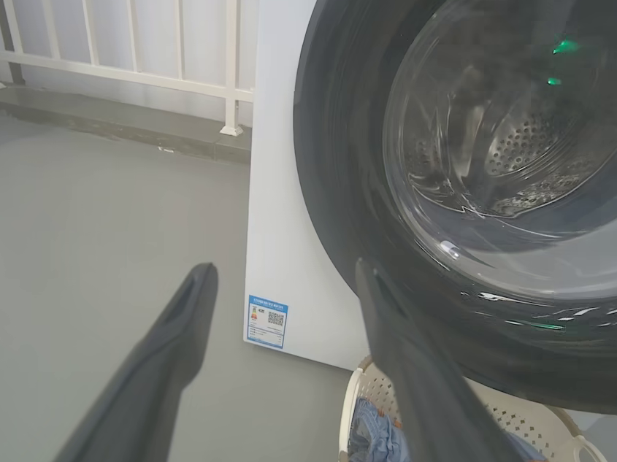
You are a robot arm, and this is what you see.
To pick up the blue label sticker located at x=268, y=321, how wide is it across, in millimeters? 71
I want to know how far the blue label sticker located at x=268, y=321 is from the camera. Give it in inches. 23.7
